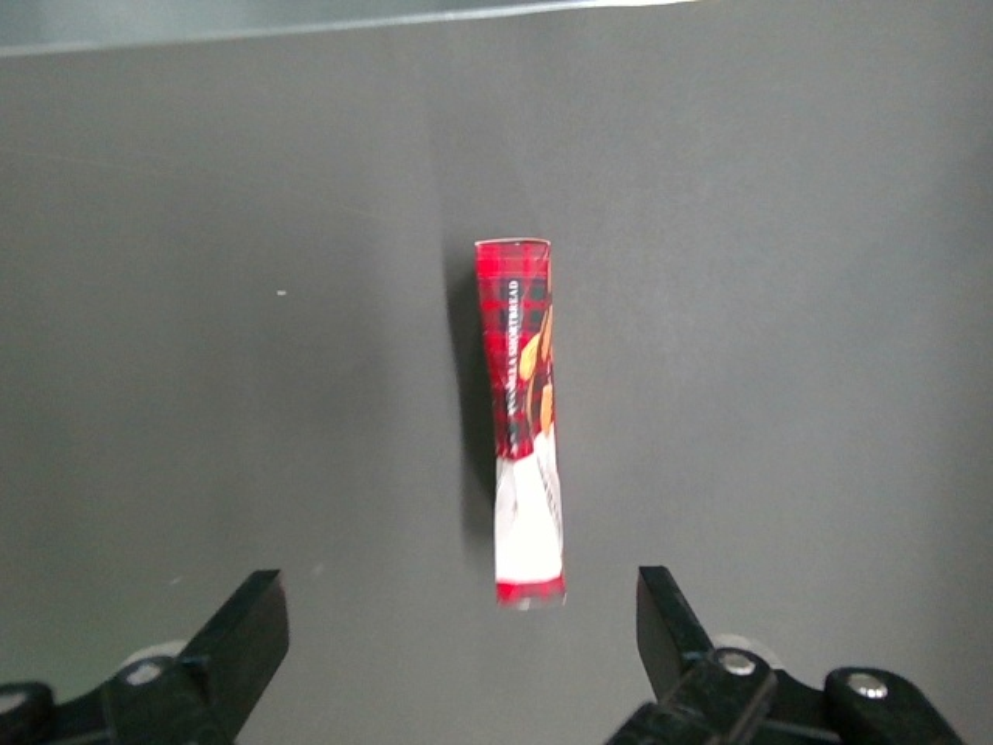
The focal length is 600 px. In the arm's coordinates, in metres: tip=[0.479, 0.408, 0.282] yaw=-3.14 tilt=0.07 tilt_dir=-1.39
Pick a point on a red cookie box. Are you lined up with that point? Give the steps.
Red cookie box: at (526, 421)
Spot straight below the gripper: (487, 412)
Offset right in the image ≈ 0.025 m
Offset up in the image ≈ 0.011 m
Image right, in the arm's axes = (cos(yaw), sin(yaw)) = (cos(-3.14), sin(-3.14)) = (-1.000, -0.002)
Image up, in the arm's axes = (-sin(yaw), cos(yaw)) = (0.002, -1.000)
Move = offset right × image right + offset up × image up = 0.025 × (-1.000, -0.002) + 0.011 × (0.002, -1.000) = (-0.025, -0.011) m
Goal = tip + move = (0.479, 0.408) + (-0.025, -0.011) = (0.454, 0.397) m
Distance to move = √((-0.025)² + (-0.011)²) = 0.027 m
Lined up (within 0.02 m)? 0.027 ≥ 0.02, so no
